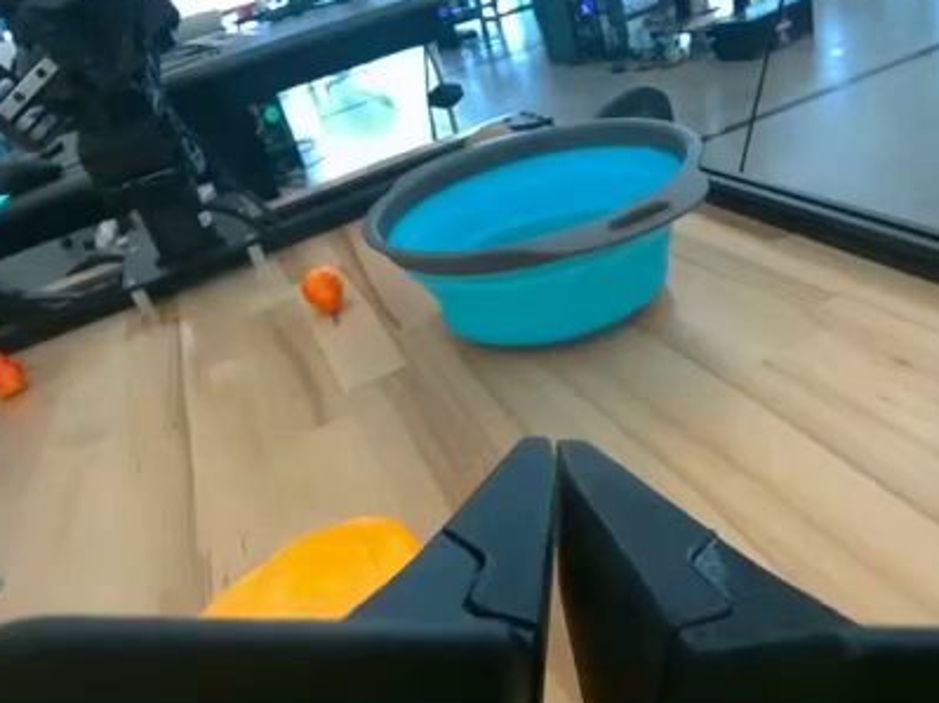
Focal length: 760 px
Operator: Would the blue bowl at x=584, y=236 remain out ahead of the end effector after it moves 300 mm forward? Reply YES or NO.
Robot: NO
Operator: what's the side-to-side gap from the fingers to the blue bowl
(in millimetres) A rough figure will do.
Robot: 31 mm right
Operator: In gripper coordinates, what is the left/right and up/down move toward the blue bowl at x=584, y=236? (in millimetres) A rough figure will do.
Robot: 31 mm right, 26 mm down
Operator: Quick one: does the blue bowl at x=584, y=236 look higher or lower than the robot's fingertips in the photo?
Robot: higher
